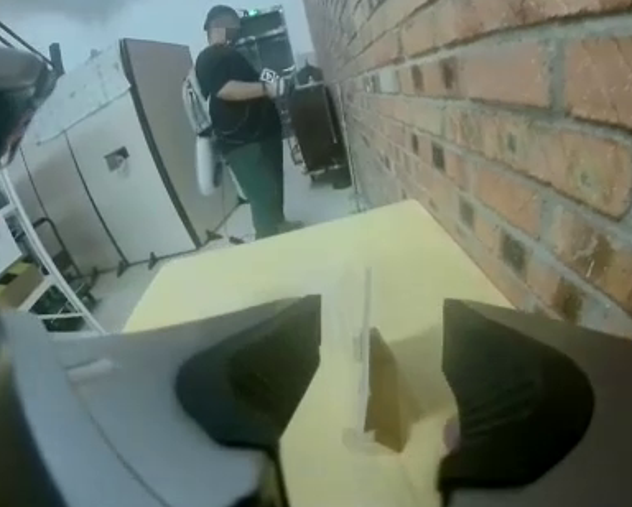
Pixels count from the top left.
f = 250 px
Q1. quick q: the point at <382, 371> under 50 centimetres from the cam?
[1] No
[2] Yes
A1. 2

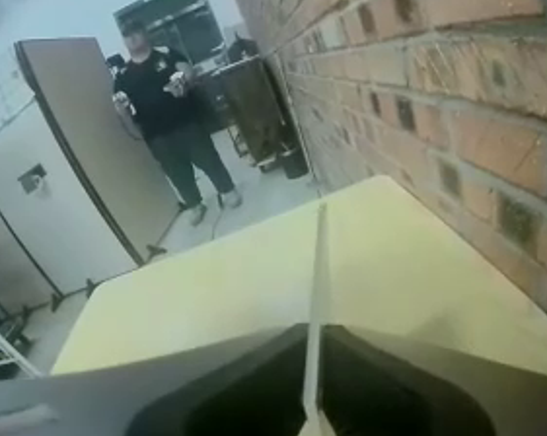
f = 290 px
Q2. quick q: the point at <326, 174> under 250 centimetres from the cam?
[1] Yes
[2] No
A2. 1

